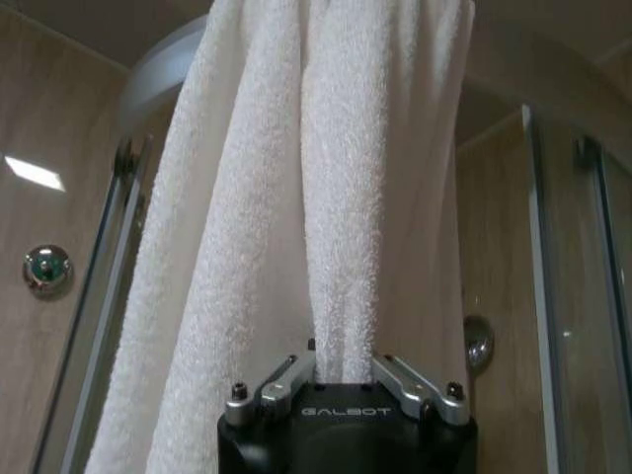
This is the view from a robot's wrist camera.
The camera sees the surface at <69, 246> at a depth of 76.9 cm.
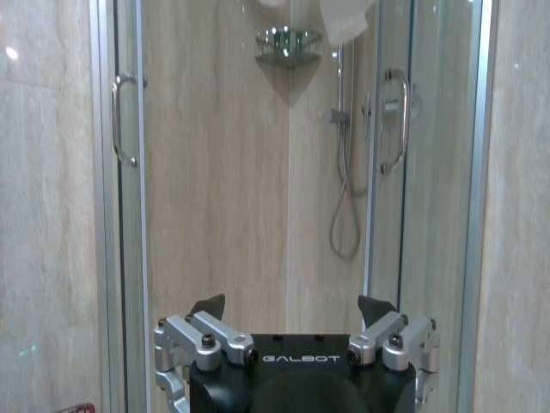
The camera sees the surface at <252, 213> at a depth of 127.7 cm.
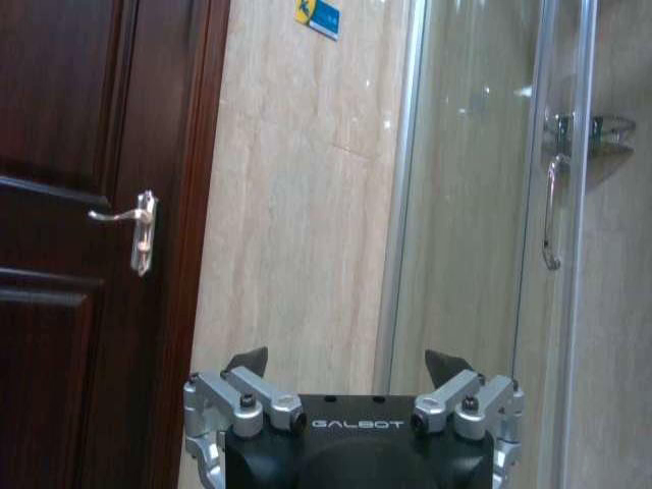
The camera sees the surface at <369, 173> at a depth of 89.1 cm.
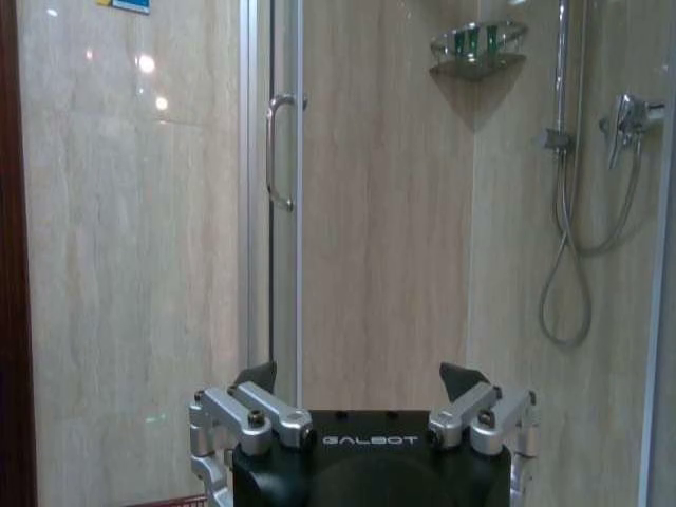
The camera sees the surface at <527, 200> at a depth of 102.4 cm.
